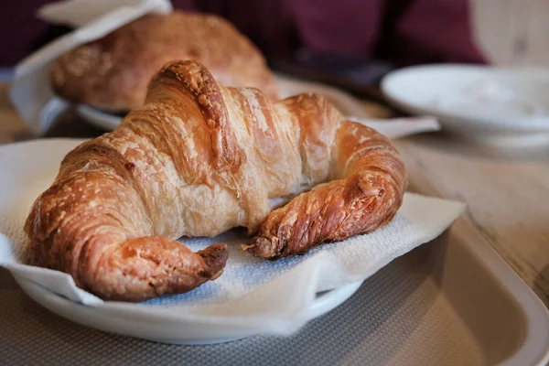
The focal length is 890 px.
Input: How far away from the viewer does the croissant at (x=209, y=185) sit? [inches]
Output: 13.8 inches
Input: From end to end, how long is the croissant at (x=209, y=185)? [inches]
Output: 5.8 inches
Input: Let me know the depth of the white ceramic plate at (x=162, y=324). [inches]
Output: 11.7 inches
